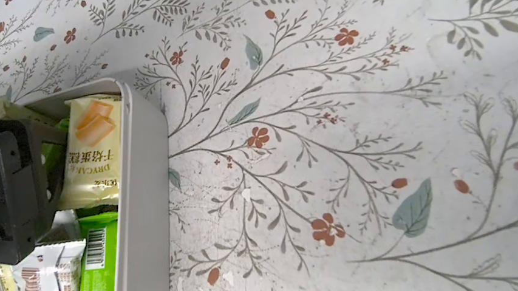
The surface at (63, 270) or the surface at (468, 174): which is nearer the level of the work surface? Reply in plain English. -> The surface at (468, 174) is lower.
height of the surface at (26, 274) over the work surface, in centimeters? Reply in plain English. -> Its height is 6.6 cm.
